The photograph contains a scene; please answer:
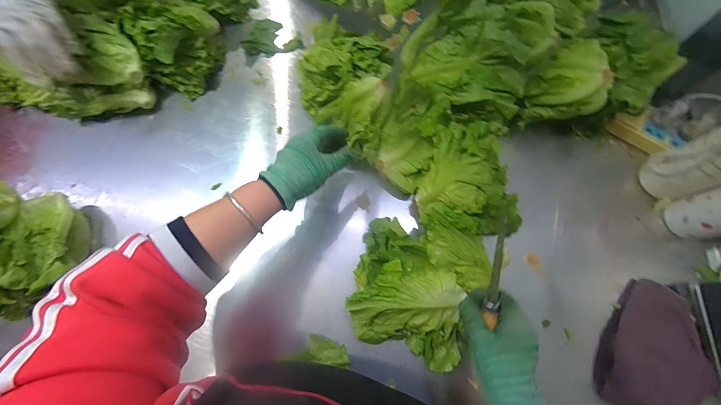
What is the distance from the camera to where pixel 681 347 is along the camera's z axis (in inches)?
15.72

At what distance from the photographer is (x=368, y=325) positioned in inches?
16.90

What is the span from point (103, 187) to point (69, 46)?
0.723 ft

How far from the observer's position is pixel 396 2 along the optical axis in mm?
635

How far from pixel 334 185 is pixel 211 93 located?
0.953 ft

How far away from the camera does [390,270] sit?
0.423m

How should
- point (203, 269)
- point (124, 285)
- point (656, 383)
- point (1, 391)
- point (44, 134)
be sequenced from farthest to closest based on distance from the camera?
point (44, 134) → point (656, 383) → point (203, 269) → point (124, 285) → point (1, 391)

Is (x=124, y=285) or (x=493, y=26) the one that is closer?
(x=124, y=285)

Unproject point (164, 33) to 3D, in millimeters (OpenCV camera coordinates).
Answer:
(-320, -277, 496)

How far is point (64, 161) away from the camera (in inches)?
21.09

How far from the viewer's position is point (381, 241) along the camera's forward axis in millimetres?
468

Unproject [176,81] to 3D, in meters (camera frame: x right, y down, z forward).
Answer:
(-0.342, -0.224, 0.563)

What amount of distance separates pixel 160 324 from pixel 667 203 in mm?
726

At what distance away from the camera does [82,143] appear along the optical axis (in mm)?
544

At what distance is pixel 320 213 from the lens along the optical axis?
0.614m

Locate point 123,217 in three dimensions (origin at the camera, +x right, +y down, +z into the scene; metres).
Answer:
(-0.398, 0.026, 0.510)

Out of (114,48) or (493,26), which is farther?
(114,48)

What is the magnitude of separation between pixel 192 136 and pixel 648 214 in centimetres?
80.8

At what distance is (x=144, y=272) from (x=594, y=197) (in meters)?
0.854

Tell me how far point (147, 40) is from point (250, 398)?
0.567 metres

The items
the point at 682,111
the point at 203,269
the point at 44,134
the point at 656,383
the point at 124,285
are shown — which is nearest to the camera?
the point at 124,285

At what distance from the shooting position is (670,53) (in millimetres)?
445
